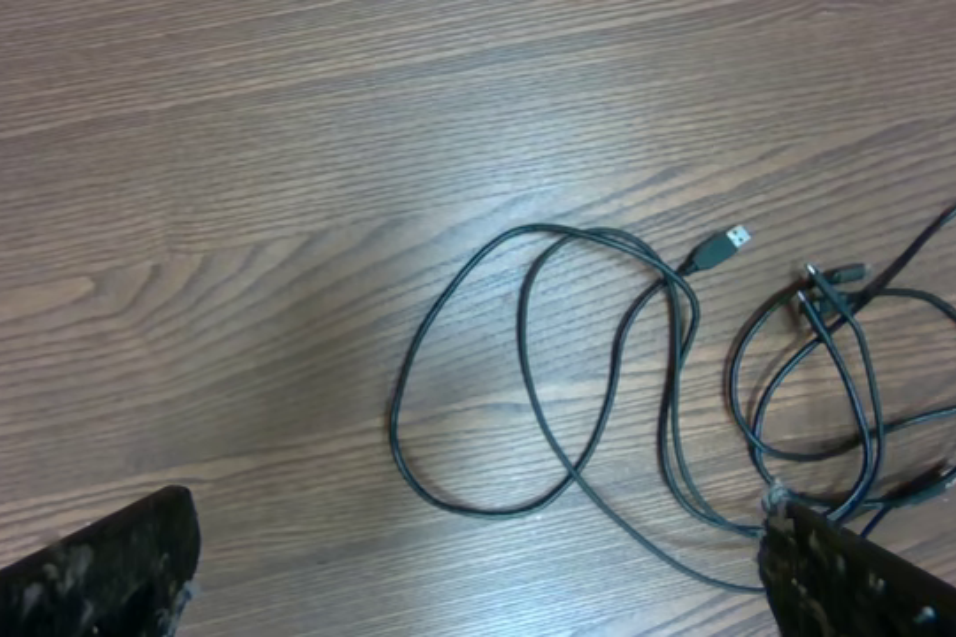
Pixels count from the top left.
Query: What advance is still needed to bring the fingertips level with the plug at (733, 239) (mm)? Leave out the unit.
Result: 282
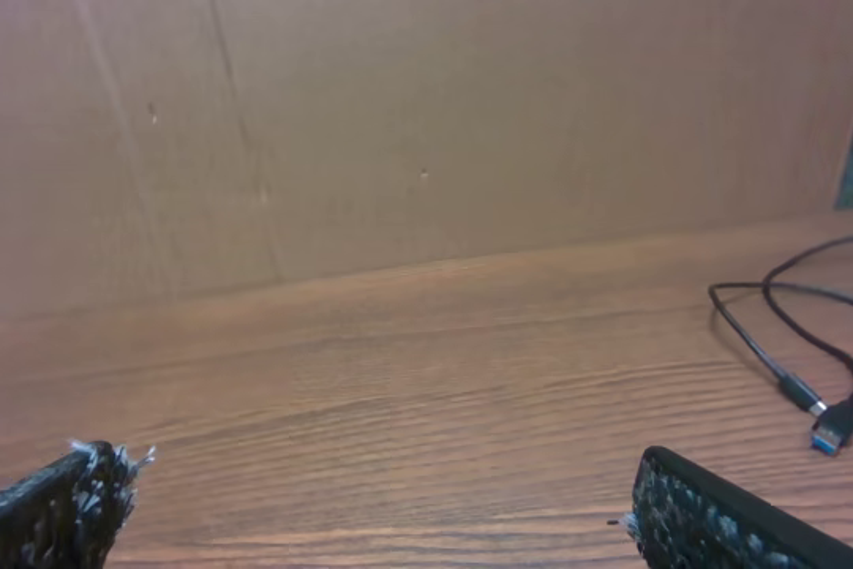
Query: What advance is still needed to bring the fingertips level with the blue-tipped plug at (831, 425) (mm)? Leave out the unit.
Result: 169
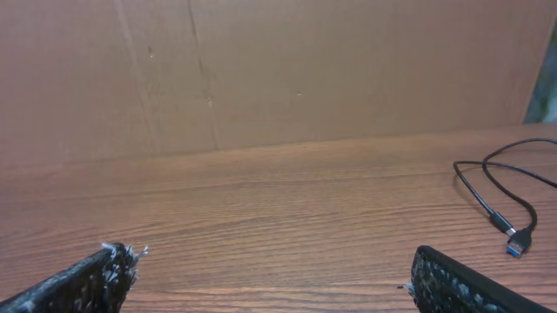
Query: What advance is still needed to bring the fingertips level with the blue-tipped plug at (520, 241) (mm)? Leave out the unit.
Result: 168
